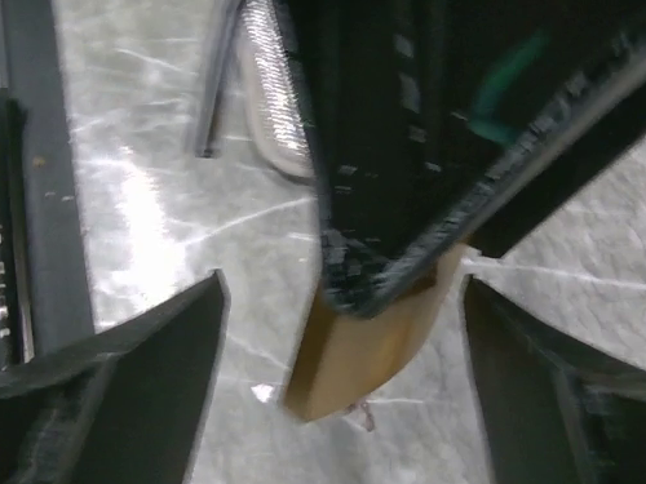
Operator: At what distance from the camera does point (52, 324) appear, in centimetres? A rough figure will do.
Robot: 26 cm
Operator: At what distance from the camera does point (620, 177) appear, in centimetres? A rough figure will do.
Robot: 29 cm
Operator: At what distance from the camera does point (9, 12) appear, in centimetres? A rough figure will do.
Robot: 31 cm
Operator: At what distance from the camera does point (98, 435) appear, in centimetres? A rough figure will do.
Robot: 8 cm
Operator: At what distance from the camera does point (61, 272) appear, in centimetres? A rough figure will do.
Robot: 27 cm
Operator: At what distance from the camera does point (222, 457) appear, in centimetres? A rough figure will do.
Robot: 24 cm
